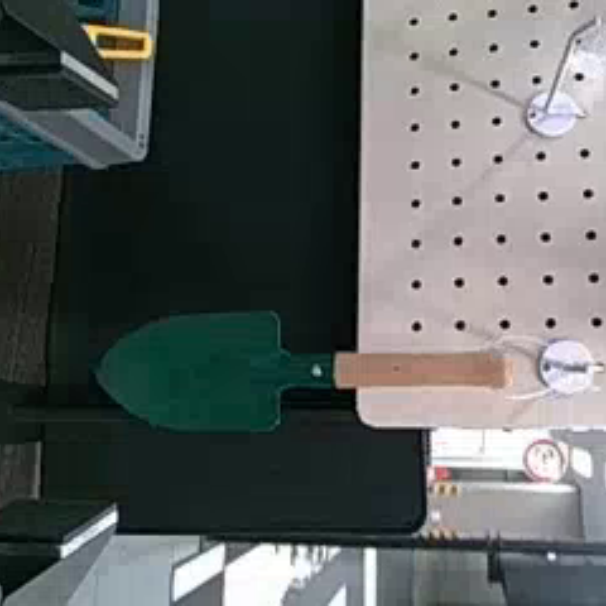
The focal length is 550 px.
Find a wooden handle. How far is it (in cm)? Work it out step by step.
Location: (481, 369)
Edges: (334, 369), (508, 369)
Size in pixels = 508 - 334 = 174 px
Physical size: about 8.7 cm
Depth = focal length * physical size / size in pixels = 550 * 8.7 / 174 = 27.5 cm
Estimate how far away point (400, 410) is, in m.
0.358
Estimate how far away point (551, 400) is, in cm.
34.4
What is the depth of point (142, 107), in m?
0.313
